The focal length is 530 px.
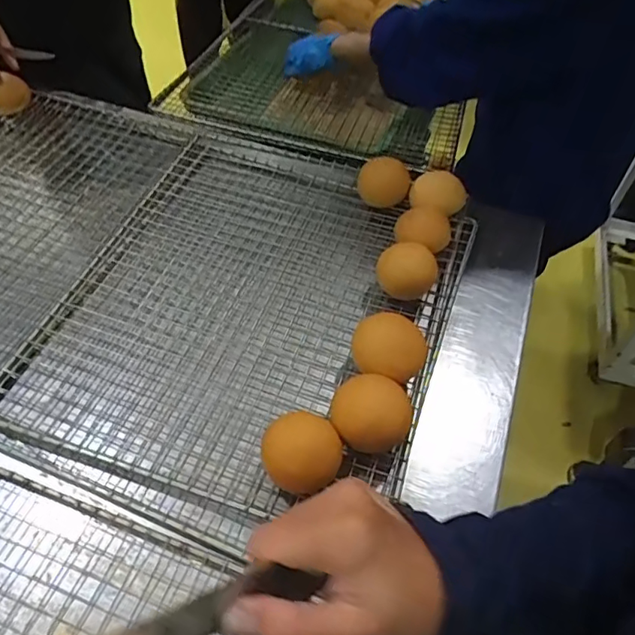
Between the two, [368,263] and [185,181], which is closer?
[368,263]

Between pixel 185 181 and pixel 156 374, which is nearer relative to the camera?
pixel 156 374

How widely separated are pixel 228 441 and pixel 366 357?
16.9 cm

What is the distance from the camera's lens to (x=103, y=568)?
467mm

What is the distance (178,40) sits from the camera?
72.78 inches

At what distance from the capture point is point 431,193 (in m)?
0.732

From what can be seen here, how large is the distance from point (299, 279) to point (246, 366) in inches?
5.87

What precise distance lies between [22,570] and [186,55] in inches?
74.29

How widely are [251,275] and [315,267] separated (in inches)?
3.34

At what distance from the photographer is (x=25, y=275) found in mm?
671

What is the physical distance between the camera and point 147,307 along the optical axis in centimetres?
64.8

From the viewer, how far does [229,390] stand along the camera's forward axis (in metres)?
0.585

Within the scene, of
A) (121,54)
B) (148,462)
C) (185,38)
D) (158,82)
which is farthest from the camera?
(158,82)

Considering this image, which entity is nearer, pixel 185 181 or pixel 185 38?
pixel 185 181

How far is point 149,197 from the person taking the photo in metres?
0.752

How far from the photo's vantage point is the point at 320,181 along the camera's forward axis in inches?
31.35

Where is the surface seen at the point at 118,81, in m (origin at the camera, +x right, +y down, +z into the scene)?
(-0.433, -0.513, 1.153)

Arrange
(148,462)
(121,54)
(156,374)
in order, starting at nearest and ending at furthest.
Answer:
(148,462), (156,374), (121,54)

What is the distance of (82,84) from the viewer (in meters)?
1.154

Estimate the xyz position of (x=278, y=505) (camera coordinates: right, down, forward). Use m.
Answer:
(-0.037, 0.176, 0.496)

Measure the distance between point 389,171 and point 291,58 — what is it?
39.1 centimetres

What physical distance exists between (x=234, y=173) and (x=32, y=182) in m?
0.295

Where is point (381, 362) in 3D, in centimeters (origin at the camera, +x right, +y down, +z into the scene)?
(6.9, 4.8, 56.9)
